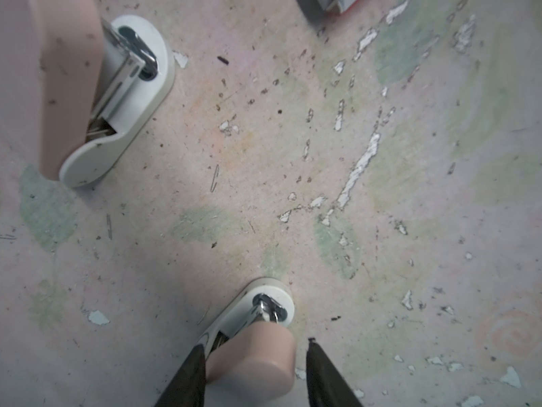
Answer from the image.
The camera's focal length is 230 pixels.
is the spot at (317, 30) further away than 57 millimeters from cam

Yes.

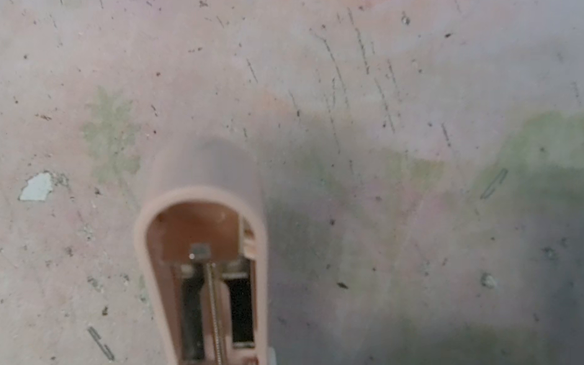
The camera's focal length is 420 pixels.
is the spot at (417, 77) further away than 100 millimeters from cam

Yes.

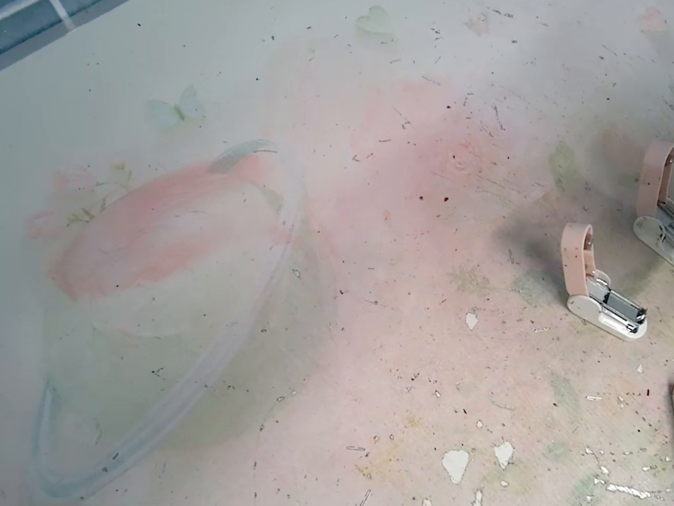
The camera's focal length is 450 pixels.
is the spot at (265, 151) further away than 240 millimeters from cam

Yes.

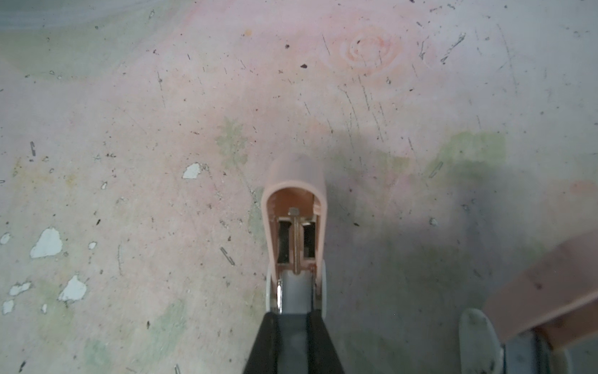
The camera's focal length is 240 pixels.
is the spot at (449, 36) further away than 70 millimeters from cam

Yes.

